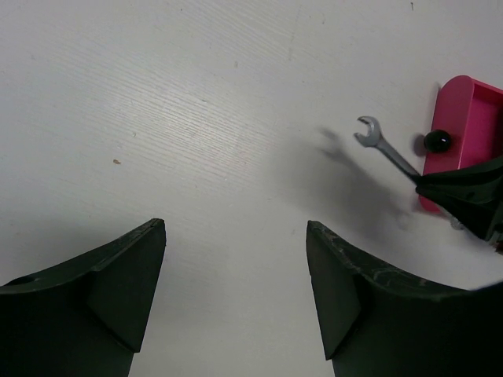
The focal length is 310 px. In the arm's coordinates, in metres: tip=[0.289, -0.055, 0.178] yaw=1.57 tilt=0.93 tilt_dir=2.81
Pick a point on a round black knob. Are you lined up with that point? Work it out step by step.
Round black knob: pixel (437, 141)
Where the gripper would land if it went straight down: (174, 205)
Offset right in the picture ≈ 0.316 m
Offset up in the picture ≈ 0.075 m
Picture right, in the arm's axes = (cos(yaw), sin(yaw)) = (cos(1.57), sin(1.57)) = (0.001, 1.000)
Picture up, in the arm's axes = (-sin(yaw), cos(yaw)) = (-1.000, 0.001)
Move = offset right × picture right + offset up × picture up = 0.316 × (0.001, 1.000) + 0.075 × (-1.000, 0.001) = (-0.075, 0.316) m
New position = tip + move = (0.289, -0.055) + (-0.075, 0.316) = (0.214, 0.261) m
Length of the move = √((-0.075)² + 0.316²) = 0.325 m
Lined up (within 0.02 m)? 0.325 ≥ 0.02, so no
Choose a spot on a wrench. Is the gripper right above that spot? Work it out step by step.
Wrench: pixel (374, 139)
Where the gripper would land if it went straight down: (174, 205)
Offset right in the picture ≈ 0.179 m
Offset up in the picture ≈ 0.065 m
Picture right, in the arm's axes = (cos(yaw), sin(yaw)) = (cos(1.57), sin(1.57)) = (0.001, 1.000)
Picture up, in the arm's axes = (-sin(yaw), cos(yaw)) = (-1.000, 0.001)
Move = offset right × picture right + offset up × picture up = 0.179 × (0.001, 1.000) + 0.065 × (-1.000, 0.001) = (-0.065, 0.179) m
New position = tip + move = (0.289, -0.055) + (-0.065, 0.179) = (0.224, 0.124) m
Length of the move = √((-0.065)² + 0.179²) = 0.190 m
Lined up (within 0.02 m)? 0.190 ≥ 0.02, so no
